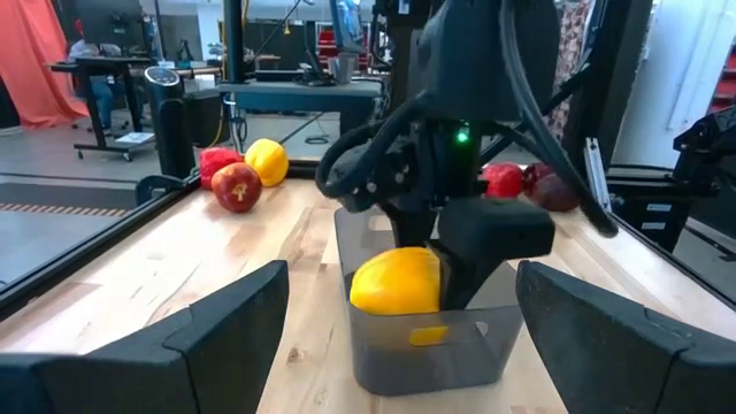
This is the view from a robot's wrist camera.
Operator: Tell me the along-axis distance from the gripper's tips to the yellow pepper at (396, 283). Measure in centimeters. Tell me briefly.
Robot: Something like 13.9 cm.
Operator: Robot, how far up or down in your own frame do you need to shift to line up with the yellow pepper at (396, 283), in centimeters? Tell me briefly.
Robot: Around 8.6 cm down, I think.
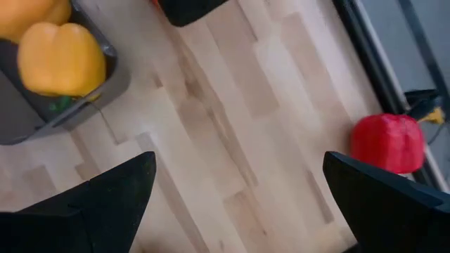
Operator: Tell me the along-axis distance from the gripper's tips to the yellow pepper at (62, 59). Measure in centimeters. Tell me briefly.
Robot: Something like 13.1 cm.
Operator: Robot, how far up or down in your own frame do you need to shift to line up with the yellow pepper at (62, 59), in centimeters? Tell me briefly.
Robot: Around 3.9 cm up, I think.
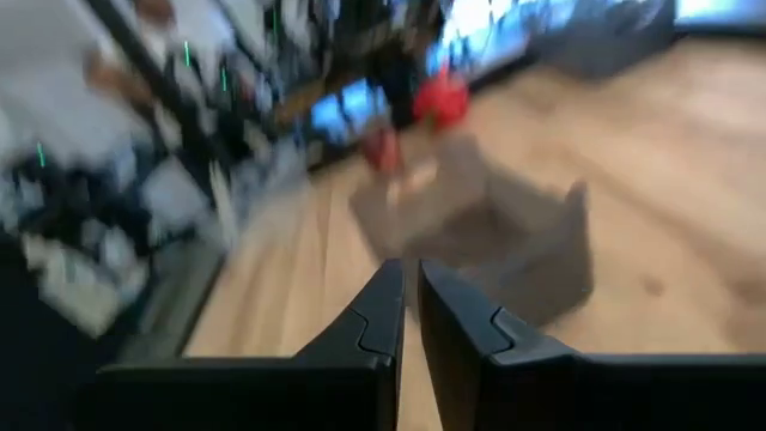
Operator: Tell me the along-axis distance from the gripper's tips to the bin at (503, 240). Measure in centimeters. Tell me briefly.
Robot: Something like 20.4 cm.
